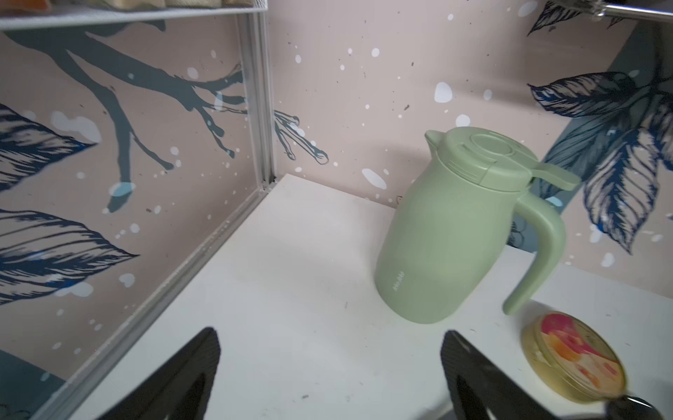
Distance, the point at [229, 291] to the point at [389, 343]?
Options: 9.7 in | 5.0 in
9.7 in

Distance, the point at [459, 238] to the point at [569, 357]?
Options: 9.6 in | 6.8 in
9.6 in

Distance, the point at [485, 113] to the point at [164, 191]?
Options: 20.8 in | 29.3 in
20.8 in

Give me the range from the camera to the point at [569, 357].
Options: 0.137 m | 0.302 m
0.302 m

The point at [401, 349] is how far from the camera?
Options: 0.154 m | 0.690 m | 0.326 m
0.326 m

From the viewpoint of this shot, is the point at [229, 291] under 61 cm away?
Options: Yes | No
Yes

